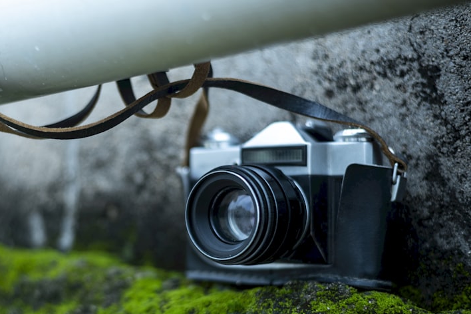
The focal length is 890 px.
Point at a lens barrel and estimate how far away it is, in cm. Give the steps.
Location: (245, 214)
Edge pixels: (185, 215), (308, 213)
Size in the image = √((308 − 185)² + (215 − 213)²) = 123 px
Actual size ≈ 7.7 cm
Depth = focal length × actual size / size in the image = 890 × 7.7 / 123 = 55.7 cm
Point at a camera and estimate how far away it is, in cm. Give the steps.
Location: (291, 207)
Edge pixels: (187, 207), (392, 207)
Size in the image = 392 − 187 = 205 px
Actual size ≈ 13.1 cm
Depth = focal length × actual size / size in the image = 890 × 13.1 / 205 = 56.9 cm
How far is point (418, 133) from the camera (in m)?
0.590
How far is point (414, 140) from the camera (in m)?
0.592
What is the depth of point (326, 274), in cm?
57.4
